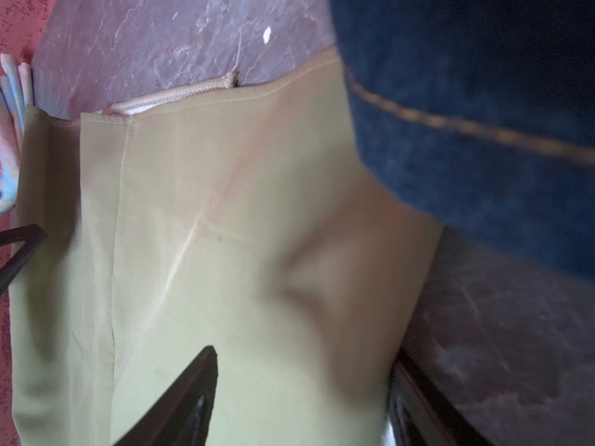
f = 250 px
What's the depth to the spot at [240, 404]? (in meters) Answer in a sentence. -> From the viewpoint of this photo, the spot at [240, 404] is 0.130 meters away.
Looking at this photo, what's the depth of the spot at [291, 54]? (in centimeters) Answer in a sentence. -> In camera coordinates, the spot at [291, 54] has a depth of 12.2 centimeters.
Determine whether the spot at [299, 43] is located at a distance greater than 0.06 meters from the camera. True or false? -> True
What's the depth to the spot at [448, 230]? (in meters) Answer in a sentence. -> In camera coordinates, the spot at [448, 230] has a depth of 0.087 meters.
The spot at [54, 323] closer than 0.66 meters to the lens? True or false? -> True
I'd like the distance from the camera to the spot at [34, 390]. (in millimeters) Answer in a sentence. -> Along the camera's viewing axis, the spot at [34, 390] is 267 millimeters out.
